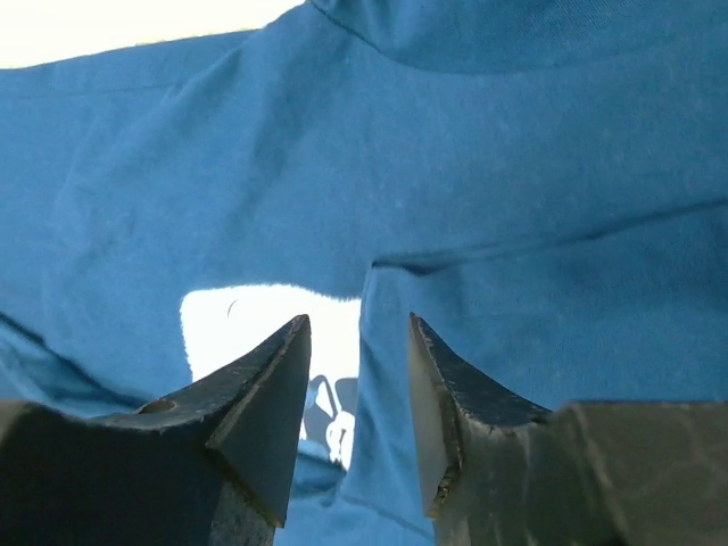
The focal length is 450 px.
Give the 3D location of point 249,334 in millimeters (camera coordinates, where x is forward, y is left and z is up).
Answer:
(254, 70, -37)

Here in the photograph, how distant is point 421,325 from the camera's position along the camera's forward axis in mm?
132

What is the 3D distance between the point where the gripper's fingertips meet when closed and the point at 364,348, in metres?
0.077

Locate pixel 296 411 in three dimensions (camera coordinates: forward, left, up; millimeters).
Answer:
(124, 21, -39)

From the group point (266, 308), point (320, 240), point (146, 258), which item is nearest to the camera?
point (320, 240)

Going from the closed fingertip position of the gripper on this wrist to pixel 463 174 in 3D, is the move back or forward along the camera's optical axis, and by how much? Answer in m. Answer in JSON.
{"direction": "forward", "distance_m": 0.030}

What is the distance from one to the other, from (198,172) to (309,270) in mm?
81

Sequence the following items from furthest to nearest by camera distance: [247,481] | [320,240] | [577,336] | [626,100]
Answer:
1. [320,240]
2. [577,336]
3. [626,100]
4. [247,481]

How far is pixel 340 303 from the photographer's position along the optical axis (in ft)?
0.730

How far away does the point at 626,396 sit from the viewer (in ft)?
0.587

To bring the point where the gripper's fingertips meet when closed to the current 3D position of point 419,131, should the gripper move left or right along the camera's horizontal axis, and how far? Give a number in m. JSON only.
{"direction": "right", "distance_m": 0.024}

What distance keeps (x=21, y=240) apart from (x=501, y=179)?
343mm

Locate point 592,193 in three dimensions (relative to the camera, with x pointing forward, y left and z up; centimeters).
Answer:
(16.2, -8.0, 2.8)

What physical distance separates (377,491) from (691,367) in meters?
0.164

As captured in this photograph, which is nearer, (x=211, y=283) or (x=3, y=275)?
(x=211, y=283)

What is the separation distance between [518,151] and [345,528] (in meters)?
0.229

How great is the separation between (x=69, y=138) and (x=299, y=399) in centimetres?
25.2

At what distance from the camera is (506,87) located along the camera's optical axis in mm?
162

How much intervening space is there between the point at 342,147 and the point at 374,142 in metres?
0.015

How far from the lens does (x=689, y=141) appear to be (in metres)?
0.145

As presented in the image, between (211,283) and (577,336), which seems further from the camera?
(211,283)

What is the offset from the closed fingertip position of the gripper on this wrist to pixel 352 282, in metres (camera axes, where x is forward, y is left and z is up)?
(0.067, 0.005, 0.013)

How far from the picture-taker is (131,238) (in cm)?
27.3

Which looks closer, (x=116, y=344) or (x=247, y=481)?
(x=247, y=481)

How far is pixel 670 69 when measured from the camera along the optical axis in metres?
0.141

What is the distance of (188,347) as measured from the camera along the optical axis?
278 mm

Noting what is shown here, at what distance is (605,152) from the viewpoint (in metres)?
0.156
